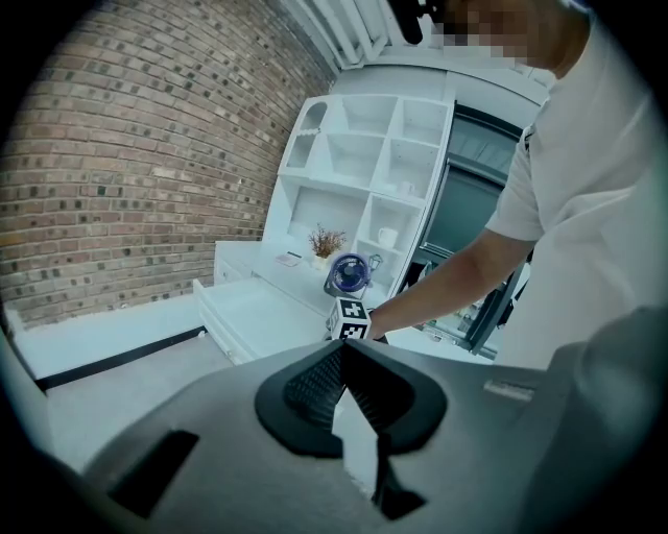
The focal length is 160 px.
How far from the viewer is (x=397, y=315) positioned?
31.1 cm

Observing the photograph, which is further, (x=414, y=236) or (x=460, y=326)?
(x=460, y=326)

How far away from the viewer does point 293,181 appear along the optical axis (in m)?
1.160

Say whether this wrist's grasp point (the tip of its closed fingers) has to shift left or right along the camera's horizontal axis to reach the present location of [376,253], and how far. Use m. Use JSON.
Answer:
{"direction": "right", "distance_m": 0.217}

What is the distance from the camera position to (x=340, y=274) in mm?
636

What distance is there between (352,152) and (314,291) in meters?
1.026

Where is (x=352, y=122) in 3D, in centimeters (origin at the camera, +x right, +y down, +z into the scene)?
(12.3, -112.6, 98.7)

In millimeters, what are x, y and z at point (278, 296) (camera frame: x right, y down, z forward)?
(-257, 140, 662)

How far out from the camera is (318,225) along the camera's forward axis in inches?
50.01

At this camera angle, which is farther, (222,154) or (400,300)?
(222,154)

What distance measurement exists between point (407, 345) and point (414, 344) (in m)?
0.082

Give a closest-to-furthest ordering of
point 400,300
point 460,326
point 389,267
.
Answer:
point 400,300 → point 389,267 → point 460,326

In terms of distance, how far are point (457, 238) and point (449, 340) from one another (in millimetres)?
950

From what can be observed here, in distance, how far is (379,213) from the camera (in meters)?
0.988

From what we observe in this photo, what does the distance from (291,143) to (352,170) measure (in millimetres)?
491

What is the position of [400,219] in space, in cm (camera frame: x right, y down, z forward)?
(41.2, -29.5, 95.9)

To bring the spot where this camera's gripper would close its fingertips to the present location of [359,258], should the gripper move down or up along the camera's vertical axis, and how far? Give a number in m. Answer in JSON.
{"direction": "up", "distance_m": 0.082}

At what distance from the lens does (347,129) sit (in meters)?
1.003

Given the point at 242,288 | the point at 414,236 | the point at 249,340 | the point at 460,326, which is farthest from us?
the point at 460,326

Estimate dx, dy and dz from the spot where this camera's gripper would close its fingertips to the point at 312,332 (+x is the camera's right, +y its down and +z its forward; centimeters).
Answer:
(-10.2, 20.9, 47.1)

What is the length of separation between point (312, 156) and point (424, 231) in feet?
3.419

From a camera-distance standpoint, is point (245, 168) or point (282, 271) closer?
point (282, 271)

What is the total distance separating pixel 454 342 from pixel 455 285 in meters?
1.472

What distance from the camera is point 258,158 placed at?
0.950 m

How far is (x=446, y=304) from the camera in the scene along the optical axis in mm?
261

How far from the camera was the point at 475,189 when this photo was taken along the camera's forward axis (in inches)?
41.70

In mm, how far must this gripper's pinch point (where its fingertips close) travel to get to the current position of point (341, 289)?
513
